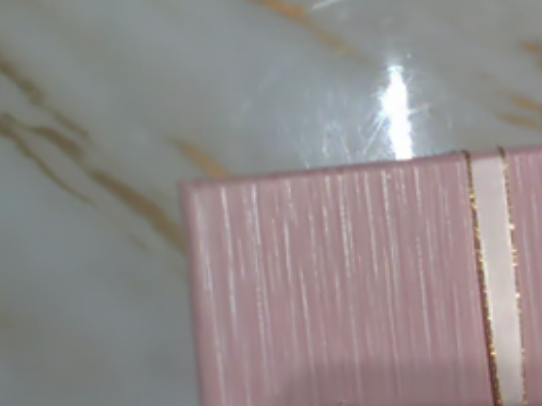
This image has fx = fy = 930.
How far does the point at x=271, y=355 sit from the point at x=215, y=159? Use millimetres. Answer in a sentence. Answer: The distance of the point at x=215, y=159 from the point at x=271, y=355 is about 154 mm.
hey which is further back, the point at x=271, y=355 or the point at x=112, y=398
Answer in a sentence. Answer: From the camera's viewpoint, the farther of the point at x=271, y=355 and the point at x=112, y=398 is the point at x=112, y=398.
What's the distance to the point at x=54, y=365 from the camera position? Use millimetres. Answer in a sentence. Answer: The distance from the camera to the point at x=54, y=365 comes out to 318 mm.
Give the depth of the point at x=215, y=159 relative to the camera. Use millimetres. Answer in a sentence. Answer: Seen from the camera, the point at x=215, y=159 lies at a depth of 319 mm.
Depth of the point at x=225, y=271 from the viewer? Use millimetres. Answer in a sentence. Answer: In camera coordinates, the point at x=225, y=271 has a depth of 175 mm.
